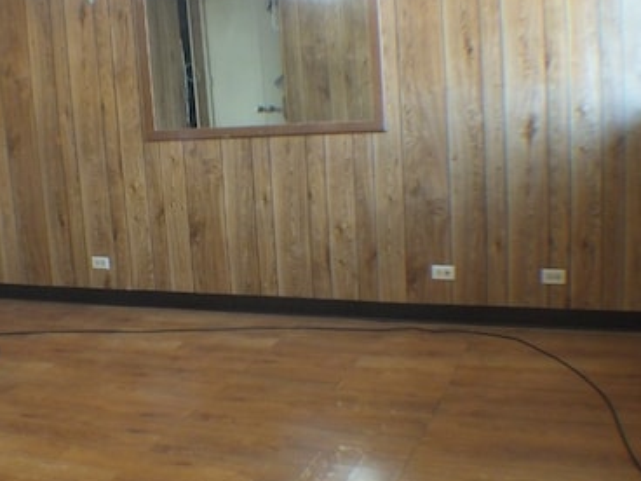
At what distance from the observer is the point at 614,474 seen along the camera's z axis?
2832 millimetres

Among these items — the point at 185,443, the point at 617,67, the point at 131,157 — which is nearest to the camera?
the point at 185,443

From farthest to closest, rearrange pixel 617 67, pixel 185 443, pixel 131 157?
pixel 131 157, pixel 617 67, pixel 185 443

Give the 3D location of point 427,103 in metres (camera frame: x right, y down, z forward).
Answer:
(0.54, -0.70, 4.47)

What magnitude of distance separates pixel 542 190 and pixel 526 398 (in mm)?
1240

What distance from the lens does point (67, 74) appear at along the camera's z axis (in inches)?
202

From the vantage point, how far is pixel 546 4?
4.22 meters

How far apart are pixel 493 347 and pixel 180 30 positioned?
7.91 ft

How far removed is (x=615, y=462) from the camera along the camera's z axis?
2.92 meters

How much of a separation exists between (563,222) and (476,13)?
1.11 metres

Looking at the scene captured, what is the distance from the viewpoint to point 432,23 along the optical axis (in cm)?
439

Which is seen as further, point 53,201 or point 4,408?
point 53,201

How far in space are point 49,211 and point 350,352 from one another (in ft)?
7.60

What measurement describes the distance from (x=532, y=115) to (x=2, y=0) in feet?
10.7

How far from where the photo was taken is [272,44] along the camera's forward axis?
458 centimetres

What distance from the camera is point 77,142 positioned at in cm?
520

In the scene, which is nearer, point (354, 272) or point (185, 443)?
point (185, 443)

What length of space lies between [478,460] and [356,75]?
7.44ft

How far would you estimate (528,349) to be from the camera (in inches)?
163

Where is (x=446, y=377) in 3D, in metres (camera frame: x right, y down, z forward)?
(0.54, 0.59, 3.81)

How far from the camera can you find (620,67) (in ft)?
13.6

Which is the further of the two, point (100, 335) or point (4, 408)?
point (100, 335)

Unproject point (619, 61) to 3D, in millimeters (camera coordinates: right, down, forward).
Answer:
(1378, -829, 4155)
